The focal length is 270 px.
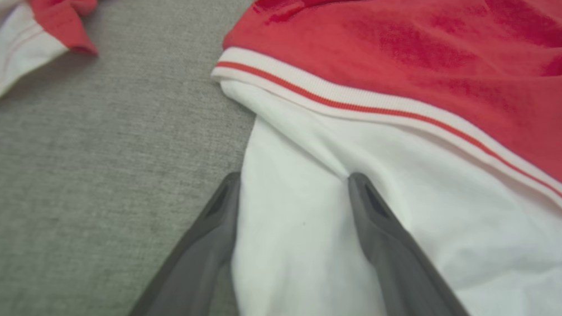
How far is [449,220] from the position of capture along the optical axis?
3.61 inches

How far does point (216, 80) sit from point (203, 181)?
51mm

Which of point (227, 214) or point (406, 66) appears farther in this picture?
point (406, 66)

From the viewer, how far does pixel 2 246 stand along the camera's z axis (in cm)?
8.9

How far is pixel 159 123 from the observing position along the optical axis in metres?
0.118

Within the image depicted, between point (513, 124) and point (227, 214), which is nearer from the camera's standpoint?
point (227, 214)

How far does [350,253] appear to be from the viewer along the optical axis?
0.091m

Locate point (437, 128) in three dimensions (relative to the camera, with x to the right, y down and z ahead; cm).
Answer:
(6.2, -1.2, 10.4)

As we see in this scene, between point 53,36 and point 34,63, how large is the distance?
0.043 feet

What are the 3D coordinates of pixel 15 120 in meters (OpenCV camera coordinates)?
(-0.106, -0.015, 0.114)

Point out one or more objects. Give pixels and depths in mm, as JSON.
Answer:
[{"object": "white sleeve", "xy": [294, 276], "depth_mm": 89}]

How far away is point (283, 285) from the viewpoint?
0.087 meters

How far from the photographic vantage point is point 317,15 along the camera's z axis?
0.528ft

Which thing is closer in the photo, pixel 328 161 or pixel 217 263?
pixel 217 263

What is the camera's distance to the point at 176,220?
0.320 feet

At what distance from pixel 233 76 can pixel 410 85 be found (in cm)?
8.1

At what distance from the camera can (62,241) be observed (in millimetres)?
92

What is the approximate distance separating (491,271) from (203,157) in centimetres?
11.2
